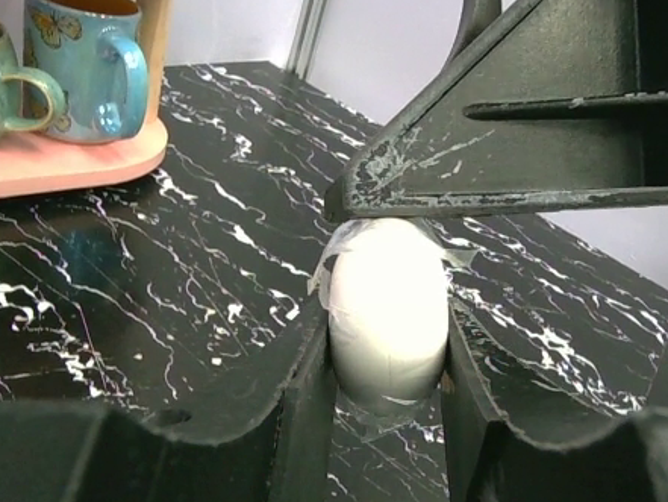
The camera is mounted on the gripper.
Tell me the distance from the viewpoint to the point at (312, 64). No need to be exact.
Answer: 0.99 m
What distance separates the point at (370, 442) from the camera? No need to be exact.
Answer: 0.38 m
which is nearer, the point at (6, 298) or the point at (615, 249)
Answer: the point at (6, 298)
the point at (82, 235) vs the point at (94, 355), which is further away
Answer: the point at (82, 235)
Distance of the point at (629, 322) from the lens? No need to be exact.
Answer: 0.59 m
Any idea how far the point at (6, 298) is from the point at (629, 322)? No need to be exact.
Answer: 0.56 m
